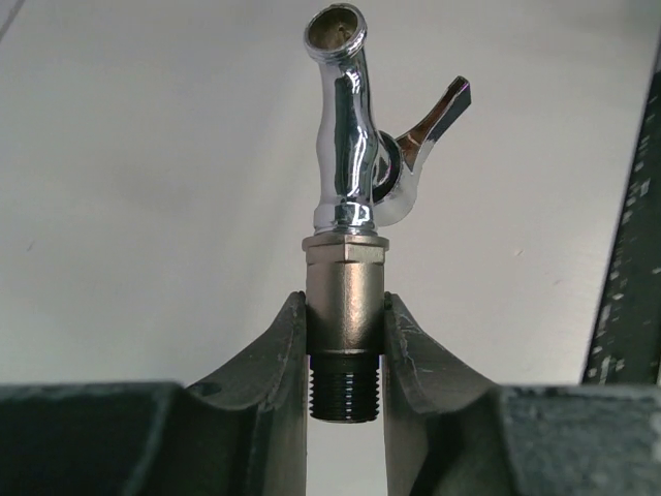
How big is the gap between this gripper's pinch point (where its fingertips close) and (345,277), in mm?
24

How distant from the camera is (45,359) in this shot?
16.89 inches

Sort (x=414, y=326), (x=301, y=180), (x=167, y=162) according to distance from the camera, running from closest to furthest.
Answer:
1. (x=414, y=326)
2. (x=301, y=180)
3. (x=167, y=162)

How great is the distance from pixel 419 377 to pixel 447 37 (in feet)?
1.442

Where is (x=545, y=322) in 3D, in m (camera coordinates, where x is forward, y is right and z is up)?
(0.350, 0.175, -0.061)

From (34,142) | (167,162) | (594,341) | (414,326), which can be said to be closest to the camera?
(414,326)

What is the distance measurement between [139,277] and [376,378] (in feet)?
1.195

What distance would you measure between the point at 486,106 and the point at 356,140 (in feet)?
1.064

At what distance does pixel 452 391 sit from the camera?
0.231ft

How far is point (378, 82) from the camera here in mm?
439

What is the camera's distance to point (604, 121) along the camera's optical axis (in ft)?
1.258

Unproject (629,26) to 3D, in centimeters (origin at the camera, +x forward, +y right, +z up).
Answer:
(40.3, 28.3, 21.0)

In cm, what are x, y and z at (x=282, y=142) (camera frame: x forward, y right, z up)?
(44.1, -4.7, 10.4)

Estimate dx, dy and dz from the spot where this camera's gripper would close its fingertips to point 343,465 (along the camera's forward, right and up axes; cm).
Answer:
(20.4, 0.4, -15.6)

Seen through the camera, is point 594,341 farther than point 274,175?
No

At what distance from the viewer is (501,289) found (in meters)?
0.364

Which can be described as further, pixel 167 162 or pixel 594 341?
pixel 167 162

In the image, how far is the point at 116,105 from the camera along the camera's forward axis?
1.620 ft

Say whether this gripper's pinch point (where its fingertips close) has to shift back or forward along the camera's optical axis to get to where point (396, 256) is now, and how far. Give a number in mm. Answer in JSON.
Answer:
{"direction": "forward", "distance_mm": 240}

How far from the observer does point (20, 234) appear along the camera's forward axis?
1.553 feet

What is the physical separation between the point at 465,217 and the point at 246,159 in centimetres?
21.8

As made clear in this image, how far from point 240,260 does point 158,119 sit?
0.615 feet

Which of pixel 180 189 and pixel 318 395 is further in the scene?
pixel 180 189

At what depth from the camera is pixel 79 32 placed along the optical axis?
53.5 cm

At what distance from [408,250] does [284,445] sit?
321mm

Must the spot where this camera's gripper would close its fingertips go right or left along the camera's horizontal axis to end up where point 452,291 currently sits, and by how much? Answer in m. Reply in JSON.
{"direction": "right", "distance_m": 0.098}

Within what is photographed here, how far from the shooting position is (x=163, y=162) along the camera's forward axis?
462mm
